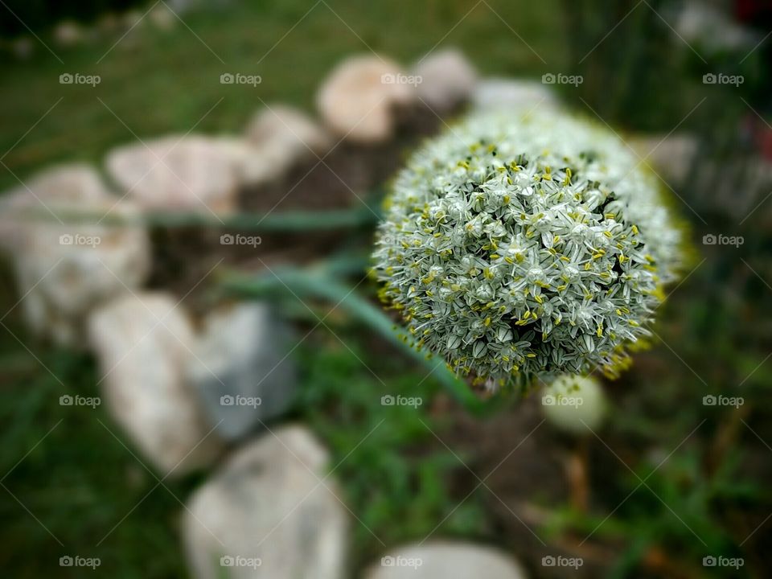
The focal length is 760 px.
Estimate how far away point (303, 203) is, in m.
0.845
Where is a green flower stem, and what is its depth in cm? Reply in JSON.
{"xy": [236, 219], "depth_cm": 69.0}
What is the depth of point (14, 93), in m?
0.948
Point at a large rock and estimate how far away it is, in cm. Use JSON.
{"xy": [153, 381], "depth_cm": 72.4}
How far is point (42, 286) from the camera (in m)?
0.779
